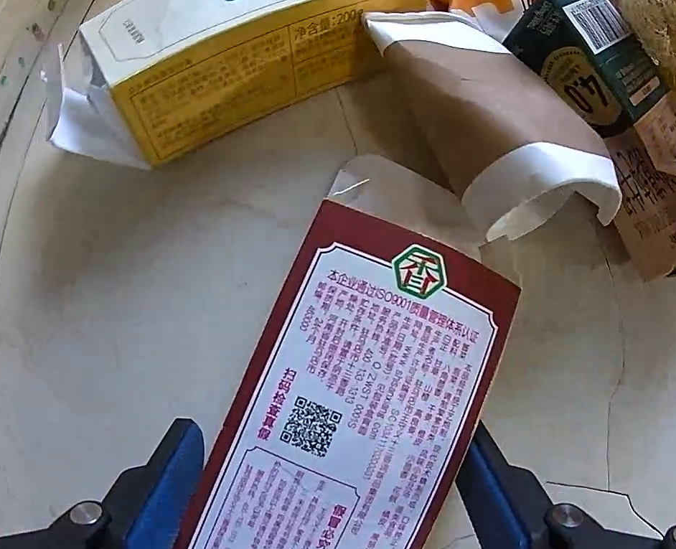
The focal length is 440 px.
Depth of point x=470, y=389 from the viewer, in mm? 90 mm.
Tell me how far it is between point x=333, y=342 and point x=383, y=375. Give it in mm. 12 mm.
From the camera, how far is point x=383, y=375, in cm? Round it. 9 cm.
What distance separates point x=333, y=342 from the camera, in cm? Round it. 9 cm.
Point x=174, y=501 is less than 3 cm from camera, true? No.
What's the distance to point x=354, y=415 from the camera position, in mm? 85 mm.
